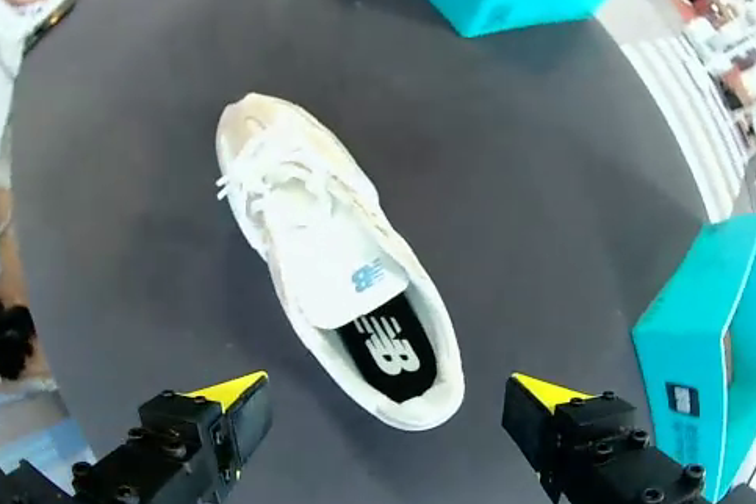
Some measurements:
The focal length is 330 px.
Prompt: Tell me how wide the shoe near <359, 298> is.
[a] 171 millimeters
[b] 78 millimeters
[c] 823 millimeters
[d] 375 millimeters
Response: [b]

Prompt: Which of these is closer to the viewer: the shoe near <359, 298> or the dark insole?
[a] the shoe
[b] the dark insole
Response: [a]

